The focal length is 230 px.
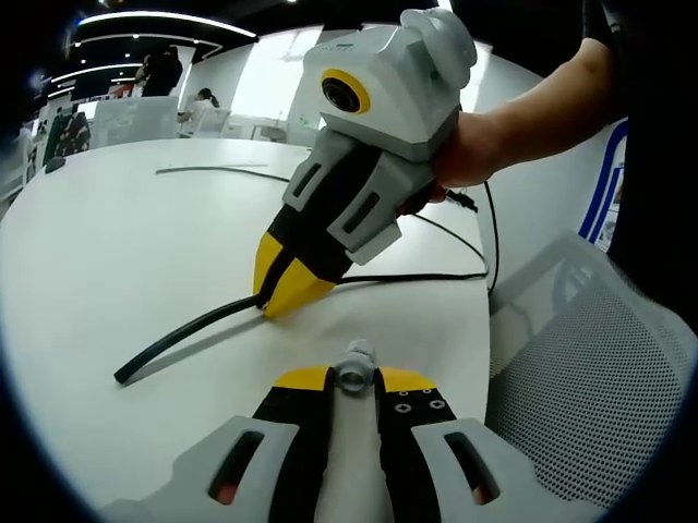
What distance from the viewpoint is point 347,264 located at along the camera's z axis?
0.428 ft

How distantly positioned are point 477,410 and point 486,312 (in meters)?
0.158

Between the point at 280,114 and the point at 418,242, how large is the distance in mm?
3657

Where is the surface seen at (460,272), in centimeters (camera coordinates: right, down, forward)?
(16.8, 1.4, 33.3)

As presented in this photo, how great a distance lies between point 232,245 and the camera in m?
0.197

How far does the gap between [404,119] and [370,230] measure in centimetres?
5.8

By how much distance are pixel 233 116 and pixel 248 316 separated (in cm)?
478.6

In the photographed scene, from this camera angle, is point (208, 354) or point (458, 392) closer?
point (208, 354)

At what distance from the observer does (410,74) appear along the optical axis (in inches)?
2.58

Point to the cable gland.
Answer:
[354, 359]

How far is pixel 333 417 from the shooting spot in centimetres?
9.9

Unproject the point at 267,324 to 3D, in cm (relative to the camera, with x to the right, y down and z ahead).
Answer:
(-5.5, 3.9, 13.9)

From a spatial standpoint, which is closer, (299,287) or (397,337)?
(299,287)

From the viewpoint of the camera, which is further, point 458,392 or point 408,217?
point 408,217

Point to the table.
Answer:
[109, 240]

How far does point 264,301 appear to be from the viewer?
0.142m

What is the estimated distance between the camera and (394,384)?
9.2 cm

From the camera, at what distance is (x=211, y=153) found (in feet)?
1.746

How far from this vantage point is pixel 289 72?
103.32 inches
